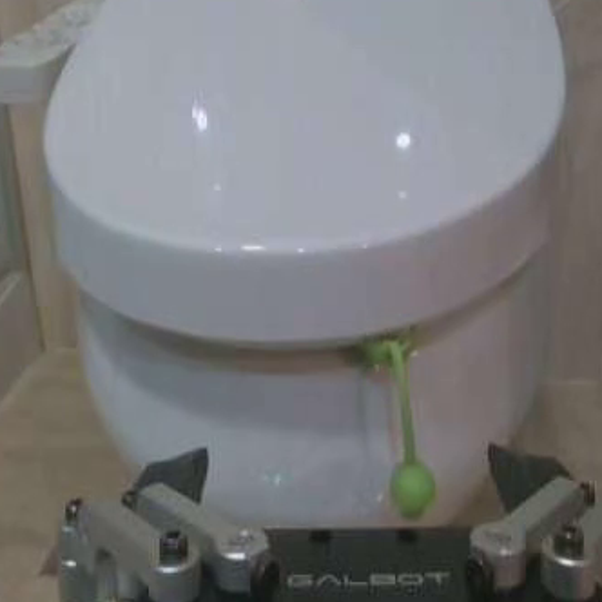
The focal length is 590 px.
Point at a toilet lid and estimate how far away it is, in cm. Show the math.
Location: (309, 100)
Endpoints: (49, 112), (561, 112)
Size in pixels = 561 − 49 = 512 px
Physical size ≈ 30.9 cm
Distance = focal length × physical size / size in pixels = 590 × 30.9 / 512 = 35.6 cm
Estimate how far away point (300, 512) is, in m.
0.273
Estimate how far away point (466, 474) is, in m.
0.295
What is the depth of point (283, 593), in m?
0.119
